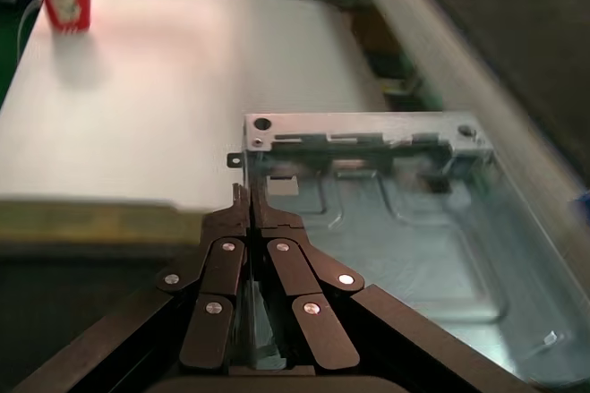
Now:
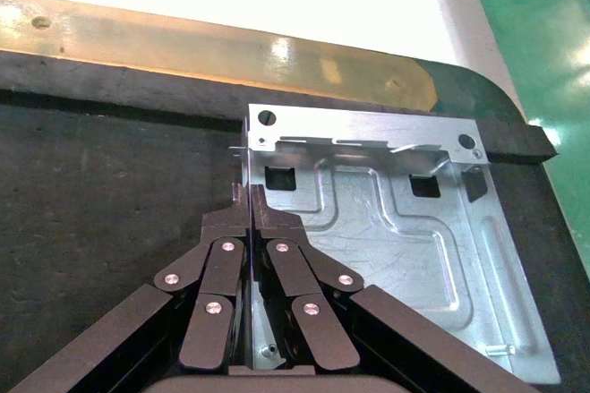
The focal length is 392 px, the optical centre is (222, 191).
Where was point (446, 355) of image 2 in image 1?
on the gripper
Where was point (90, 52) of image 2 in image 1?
hidden
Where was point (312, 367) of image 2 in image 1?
on the gripper
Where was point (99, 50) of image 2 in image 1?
hidden
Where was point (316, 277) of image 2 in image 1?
on the gripper
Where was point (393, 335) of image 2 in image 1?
on the gripper
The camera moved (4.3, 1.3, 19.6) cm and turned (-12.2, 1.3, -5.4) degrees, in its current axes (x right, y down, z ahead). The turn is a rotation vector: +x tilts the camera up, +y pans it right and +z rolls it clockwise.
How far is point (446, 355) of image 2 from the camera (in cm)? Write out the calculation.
Same point in image 1: it moves with the camera, so can't triangulate
Depth ~ 7.5 cm
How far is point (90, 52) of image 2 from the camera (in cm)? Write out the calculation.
Same point in image 1: hidden, so can't triangulate
Depth ~ 17.2 cm
